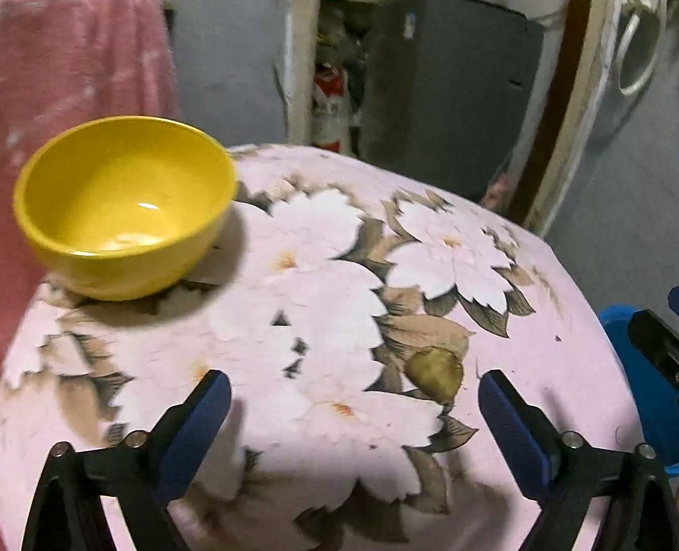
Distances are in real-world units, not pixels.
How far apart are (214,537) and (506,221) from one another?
0.352 meters

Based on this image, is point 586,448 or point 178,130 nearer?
point 586,448

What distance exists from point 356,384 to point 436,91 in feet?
3.221

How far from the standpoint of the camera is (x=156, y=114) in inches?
12.67

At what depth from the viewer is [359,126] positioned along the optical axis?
1388 mm

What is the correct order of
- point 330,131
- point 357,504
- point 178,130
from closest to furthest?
1. point 357,504
2. point 178,130
3. point 330,131

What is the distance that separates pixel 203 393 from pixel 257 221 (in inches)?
5.86

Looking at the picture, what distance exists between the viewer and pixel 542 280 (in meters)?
0.226

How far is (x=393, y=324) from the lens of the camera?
18.4 centimetres

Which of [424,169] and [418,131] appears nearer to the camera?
[418,131]

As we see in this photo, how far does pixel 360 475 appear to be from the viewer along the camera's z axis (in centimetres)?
11.8

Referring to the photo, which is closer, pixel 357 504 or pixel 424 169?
pixel 357 504

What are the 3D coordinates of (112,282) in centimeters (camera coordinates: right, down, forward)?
(-10.6, 0.2, 11.8)

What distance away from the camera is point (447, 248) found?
0.718 ft

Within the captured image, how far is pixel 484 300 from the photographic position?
20.2 cm

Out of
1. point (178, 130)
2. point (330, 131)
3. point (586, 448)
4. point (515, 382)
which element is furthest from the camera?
point (330, 131)

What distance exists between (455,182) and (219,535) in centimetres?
121.6

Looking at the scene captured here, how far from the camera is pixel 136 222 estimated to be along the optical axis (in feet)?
0.624

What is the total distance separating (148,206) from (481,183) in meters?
1.185

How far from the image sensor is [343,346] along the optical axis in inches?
6.71

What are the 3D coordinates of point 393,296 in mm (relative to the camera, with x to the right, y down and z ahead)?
(34, 13, 193)

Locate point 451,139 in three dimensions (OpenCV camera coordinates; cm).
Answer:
(38.3, -47.8, 96.3)

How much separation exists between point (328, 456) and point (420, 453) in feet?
0.150
